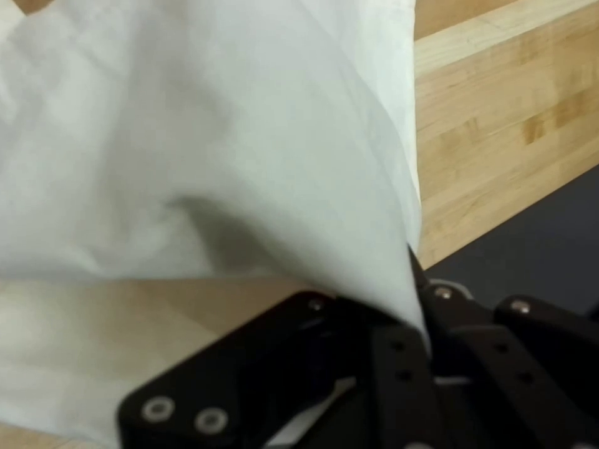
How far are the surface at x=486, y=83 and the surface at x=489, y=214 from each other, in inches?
about 4.9 inches

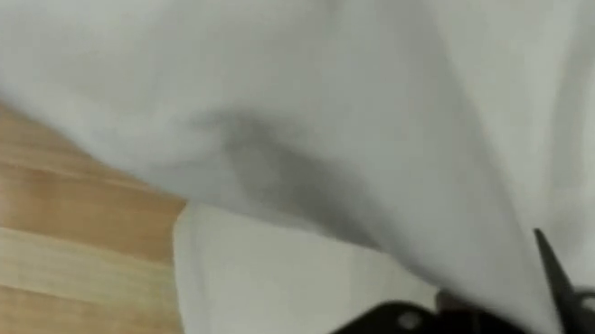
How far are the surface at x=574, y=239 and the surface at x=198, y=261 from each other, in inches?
about 5.1 inches

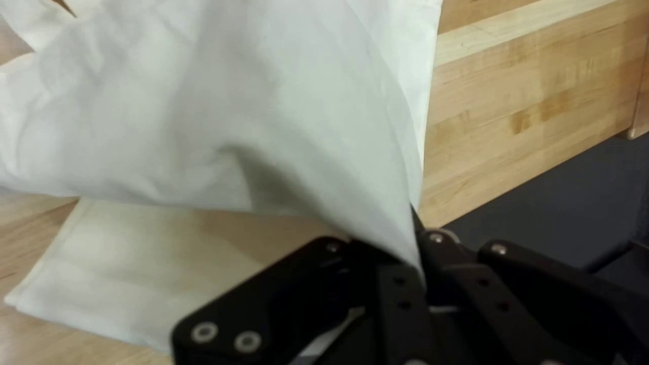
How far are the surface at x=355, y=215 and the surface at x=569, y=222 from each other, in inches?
about 96.0 inches

